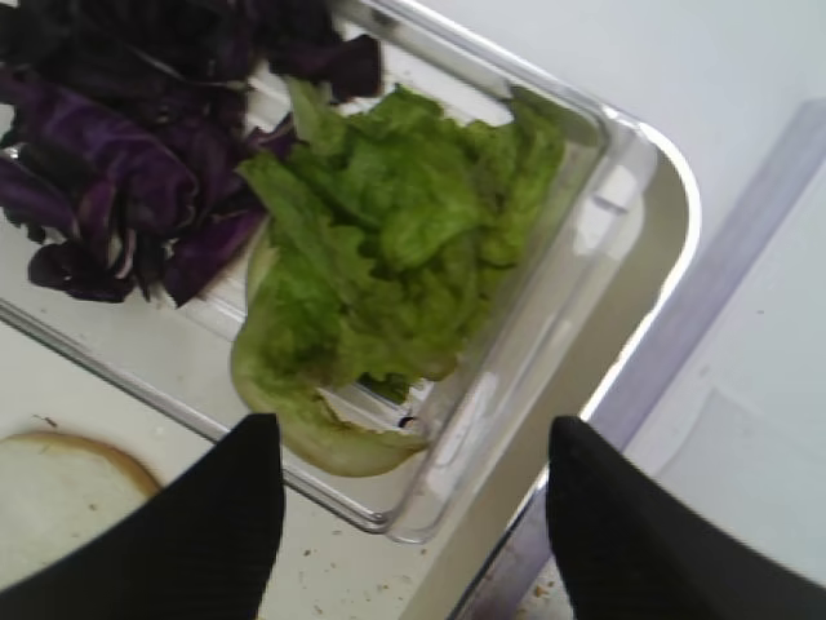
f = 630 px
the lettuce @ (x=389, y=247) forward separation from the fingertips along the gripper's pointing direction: 7.3 centimetres.
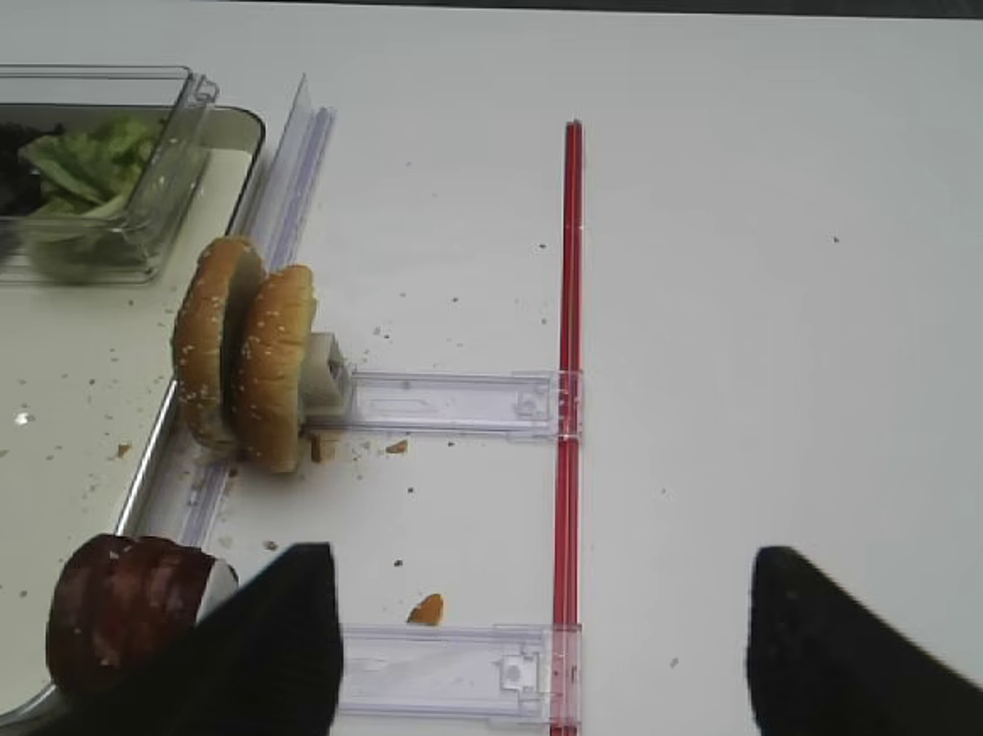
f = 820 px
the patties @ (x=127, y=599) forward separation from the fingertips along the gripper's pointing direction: 13.8 centimetres.
